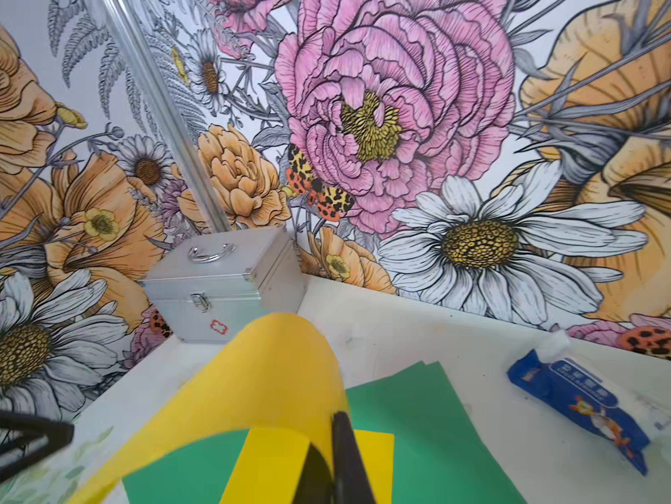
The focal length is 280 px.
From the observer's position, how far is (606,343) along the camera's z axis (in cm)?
40.0

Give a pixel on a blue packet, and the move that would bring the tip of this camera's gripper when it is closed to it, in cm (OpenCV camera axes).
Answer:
(581, 401), offset (27.3, 10.0, 21.7)

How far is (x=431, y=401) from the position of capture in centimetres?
37.7

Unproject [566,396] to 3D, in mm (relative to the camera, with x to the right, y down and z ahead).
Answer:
(265, 155, 321)

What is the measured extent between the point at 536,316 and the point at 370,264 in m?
0.281

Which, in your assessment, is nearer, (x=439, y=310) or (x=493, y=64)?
(x=493, y=64)

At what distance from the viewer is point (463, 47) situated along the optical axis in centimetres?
31.9

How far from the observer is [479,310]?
485 millimetres

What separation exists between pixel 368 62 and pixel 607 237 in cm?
35.1

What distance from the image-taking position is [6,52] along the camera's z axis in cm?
44.8

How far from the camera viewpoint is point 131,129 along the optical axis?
593 mm

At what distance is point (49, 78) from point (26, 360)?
1.521 feet

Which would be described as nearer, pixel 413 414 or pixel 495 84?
pixel 495 84

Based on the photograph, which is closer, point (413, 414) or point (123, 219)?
point (413, 414)

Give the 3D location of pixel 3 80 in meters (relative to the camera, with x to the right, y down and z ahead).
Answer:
(-0.522, -0.251, 0.446)

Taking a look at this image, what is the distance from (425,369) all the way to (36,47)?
0.794 meters

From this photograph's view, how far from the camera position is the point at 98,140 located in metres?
0.548

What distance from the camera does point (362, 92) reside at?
1.321 feet
